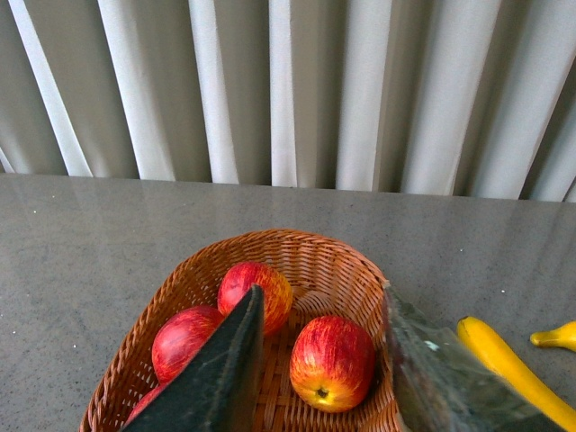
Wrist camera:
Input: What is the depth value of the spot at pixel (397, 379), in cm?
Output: 8.6 cm
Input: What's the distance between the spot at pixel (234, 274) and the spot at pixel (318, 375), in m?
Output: 0.124 m
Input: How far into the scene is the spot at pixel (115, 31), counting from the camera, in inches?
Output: 22.2 in
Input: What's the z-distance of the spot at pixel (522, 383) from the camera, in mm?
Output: 305 mm
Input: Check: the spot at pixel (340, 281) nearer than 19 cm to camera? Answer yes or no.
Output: No
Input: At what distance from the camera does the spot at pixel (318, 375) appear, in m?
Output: 0.273 m
